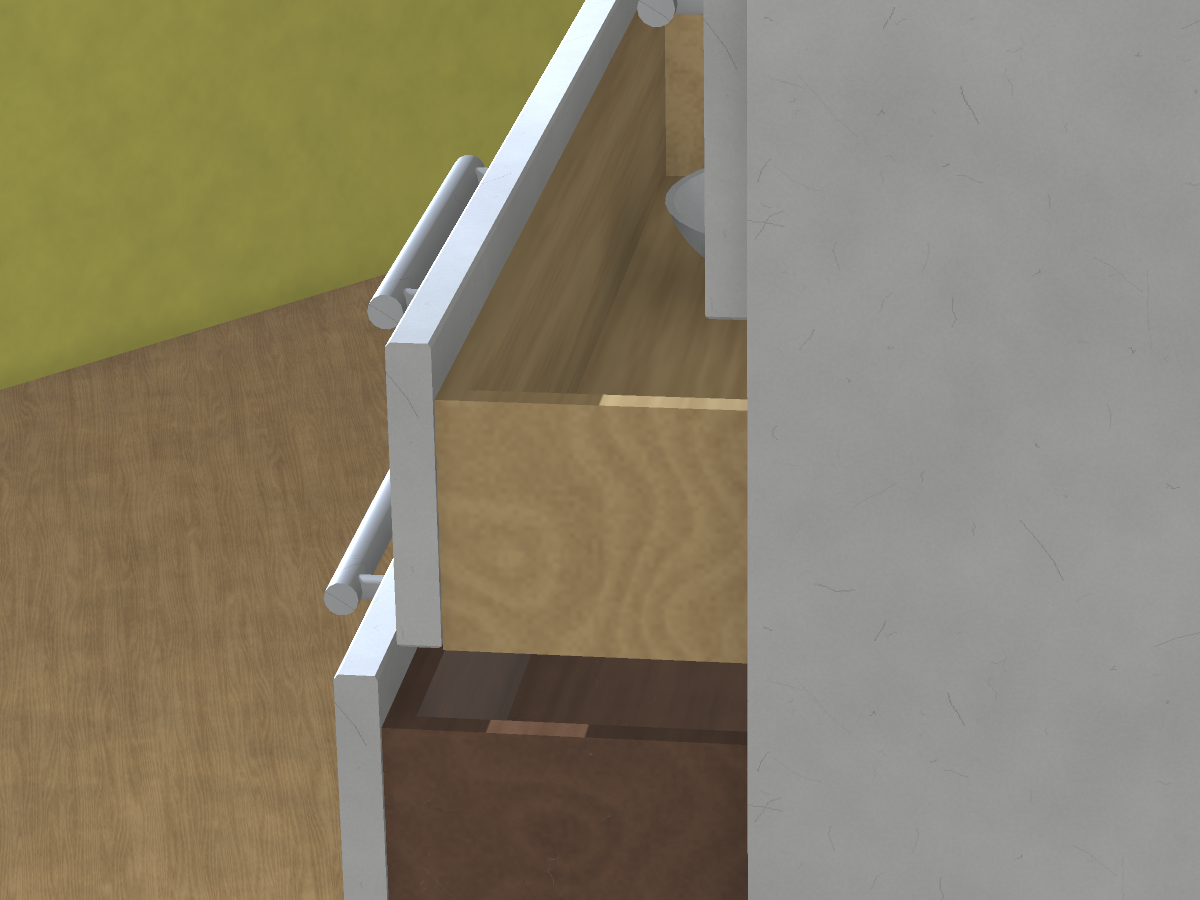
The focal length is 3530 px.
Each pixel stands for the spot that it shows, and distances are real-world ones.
[request] What is the distance between pixel (1160, 10) and pixel (14, 383), measured point to point?
[reply] around 346cm
[request] Estimate the camera's range to pixel (667, 145).
[reply] around 132cm
[request] ok so pixel (14, 383) and pixel (347, 862), which one is further away from the camera in this shot
[reply] pixel (14, 383)
[request] Using depth, how far is pixel (299, 240) from pixel (915, 780)?
[reply] around 357cm
[request] Does the camera see pixel (915, 780) at a greater distance than pixel (200, 521)?
[reply] no
